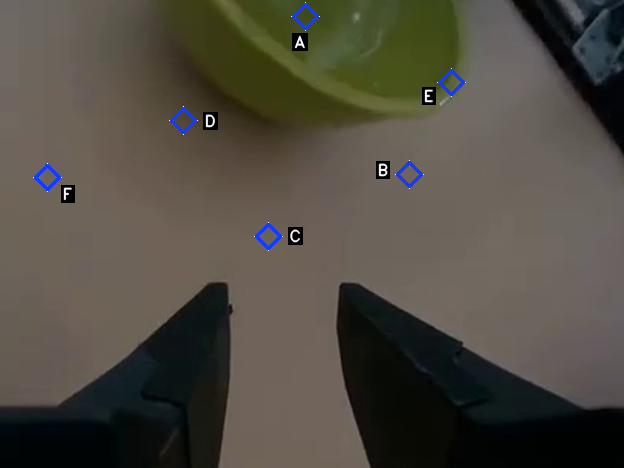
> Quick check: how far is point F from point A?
178 mm
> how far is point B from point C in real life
137 mm
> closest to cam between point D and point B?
point D
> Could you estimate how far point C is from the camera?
266 mm
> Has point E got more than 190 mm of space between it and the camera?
yes
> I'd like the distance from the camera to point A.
296 mm
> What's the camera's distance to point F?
202 mm
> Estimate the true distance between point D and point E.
139 mm
